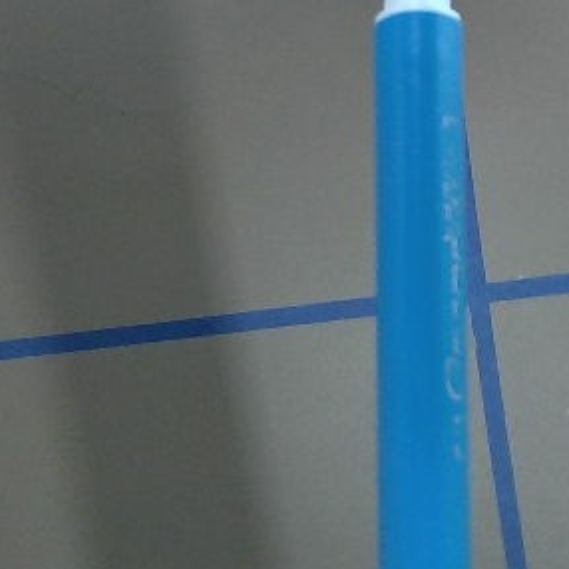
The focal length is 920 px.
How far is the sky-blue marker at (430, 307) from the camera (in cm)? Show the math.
Actual size ≈ 1.4 cm
Endpoints: (378, 309), (464, 307)
Size in the image = √((464 - 378)² + (309 - 307)²) = 86 px
Distance = focal length · actual size / size in the image = 920 · 1.4 / 86 = 15.0 cm
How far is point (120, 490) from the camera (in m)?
0.48
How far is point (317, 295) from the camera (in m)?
0.47
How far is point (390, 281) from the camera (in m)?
0.15
